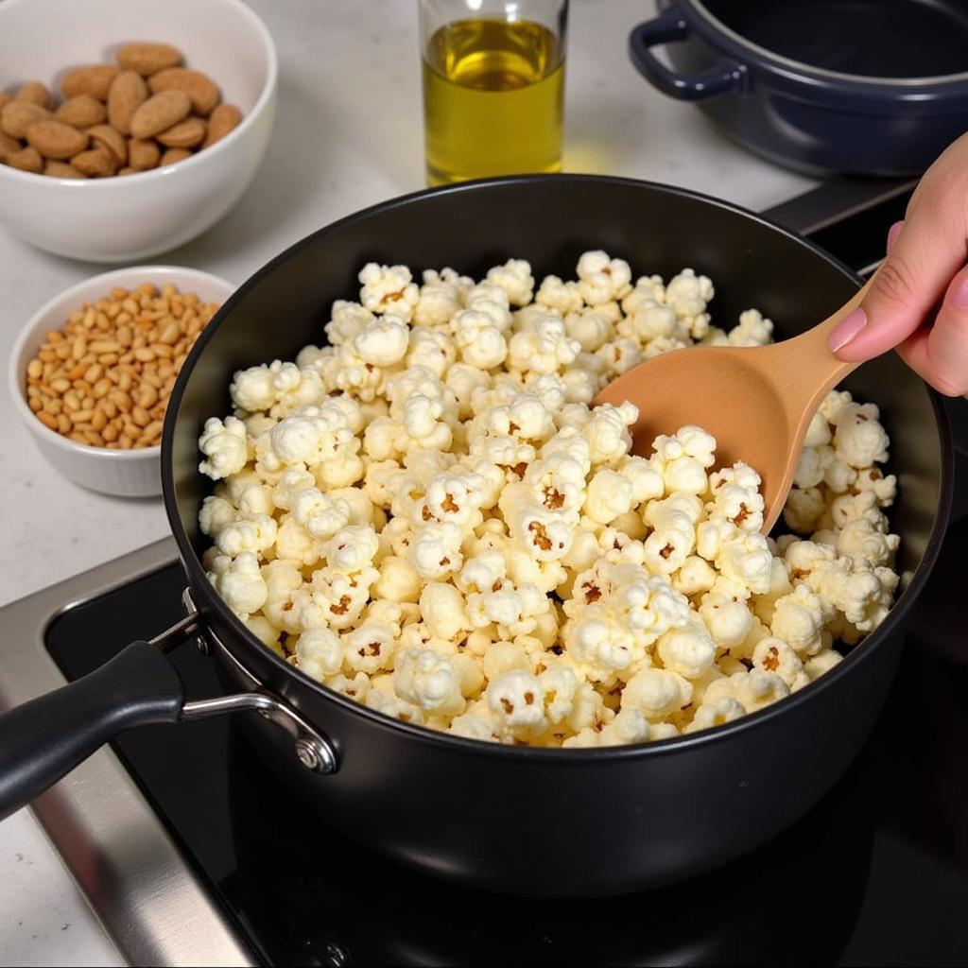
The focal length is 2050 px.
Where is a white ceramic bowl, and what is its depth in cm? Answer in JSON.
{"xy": [66, 449], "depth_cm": 77.3}
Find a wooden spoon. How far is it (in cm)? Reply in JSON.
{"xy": [739, 400], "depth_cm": 71.9}
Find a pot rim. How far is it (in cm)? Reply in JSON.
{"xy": [475, 743], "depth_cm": 58.6}
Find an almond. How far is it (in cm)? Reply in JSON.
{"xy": [189, 86], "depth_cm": 89.0}
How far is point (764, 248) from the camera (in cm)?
75.3
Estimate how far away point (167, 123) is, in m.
0.869
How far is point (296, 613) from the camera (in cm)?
67.7
